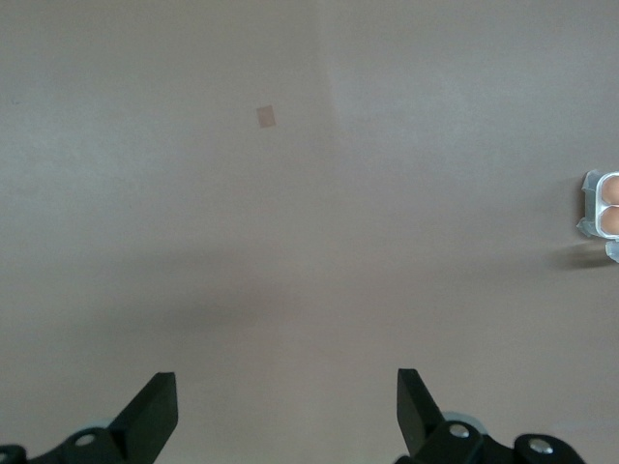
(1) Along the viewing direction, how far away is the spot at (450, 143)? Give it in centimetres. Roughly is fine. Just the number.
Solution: 56
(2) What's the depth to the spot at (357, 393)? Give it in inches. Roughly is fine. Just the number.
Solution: 25
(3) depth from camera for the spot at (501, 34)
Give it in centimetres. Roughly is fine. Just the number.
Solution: 54
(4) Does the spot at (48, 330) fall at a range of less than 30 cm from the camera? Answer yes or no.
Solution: no
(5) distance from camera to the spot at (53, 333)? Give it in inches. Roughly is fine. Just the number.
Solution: 24
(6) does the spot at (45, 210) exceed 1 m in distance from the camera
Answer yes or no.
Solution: no
